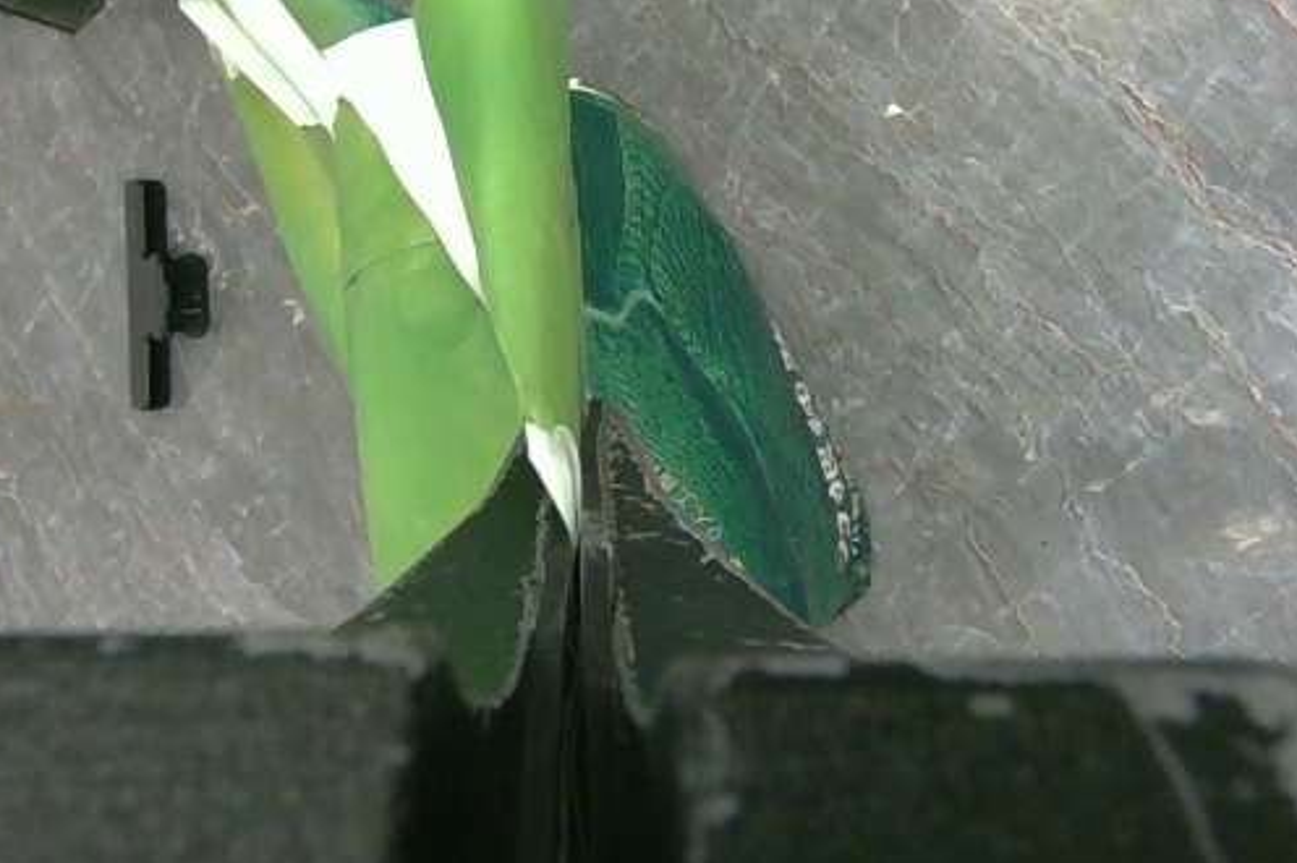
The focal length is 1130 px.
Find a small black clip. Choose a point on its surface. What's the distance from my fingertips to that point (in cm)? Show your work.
Where the fingertips would meet: at (582, 435), depth ≈ 14.9 cm
Small black clip: at (166, 278), depth ≈ 47.1 cm
Forward = object depth - fingertip depth = 47.1 - 14.9 = 32.2 cm
Right of the fingertips ≈ -17.8 cm
Down from the fingertips ≈ -2.5 cm
Total distance = √(forward² + right² + down²) = √(32.2² + (-17.8)² + (-2.5)²) = 36.9 cm
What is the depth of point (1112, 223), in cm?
32.9
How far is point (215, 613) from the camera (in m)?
0.490
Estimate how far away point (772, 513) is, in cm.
28.2
